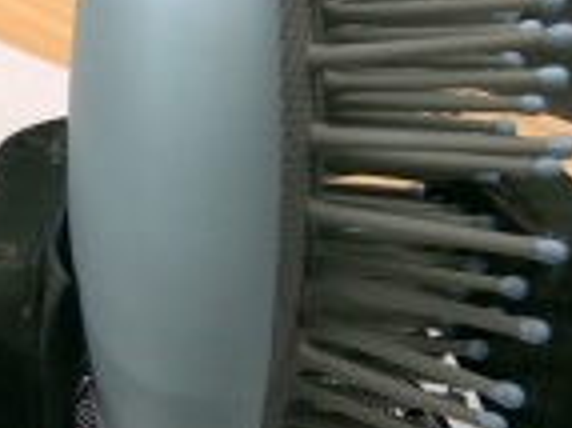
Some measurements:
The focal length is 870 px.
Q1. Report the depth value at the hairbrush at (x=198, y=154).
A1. Approx. 6.7 cm.

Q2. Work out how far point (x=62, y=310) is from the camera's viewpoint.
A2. Approx. 8.0 cm.

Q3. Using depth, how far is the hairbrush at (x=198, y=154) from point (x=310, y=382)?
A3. Approx. 3.6 cm.

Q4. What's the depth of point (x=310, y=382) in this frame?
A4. Approx. 9.4 cm.

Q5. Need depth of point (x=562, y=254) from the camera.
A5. Approx. 8.1 cm.

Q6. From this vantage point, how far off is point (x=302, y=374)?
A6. Approx. 9.4 cm.

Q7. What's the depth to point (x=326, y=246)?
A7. Approx. 9.0 cm.

